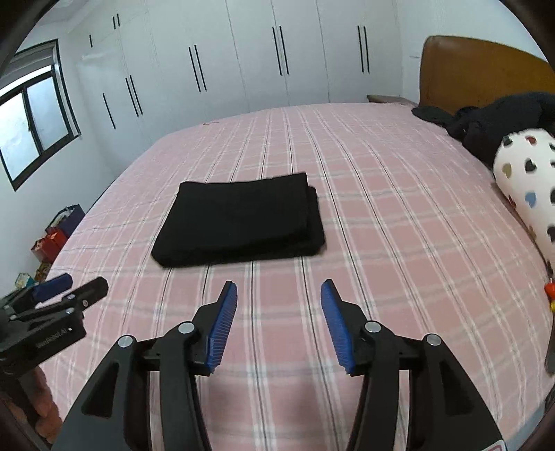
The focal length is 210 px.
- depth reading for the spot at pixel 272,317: 325 mm.
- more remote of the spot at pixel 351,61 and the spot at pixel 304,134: The spot at pixel 351,61.
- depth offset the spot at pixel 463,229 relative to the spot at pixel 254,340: 77 mm.
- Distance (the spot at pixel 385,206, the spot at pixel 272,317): 357 mm.
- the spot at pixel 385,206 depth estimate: 466 mm.
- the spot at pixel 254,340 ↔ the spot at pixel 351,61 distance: 2289 mm.
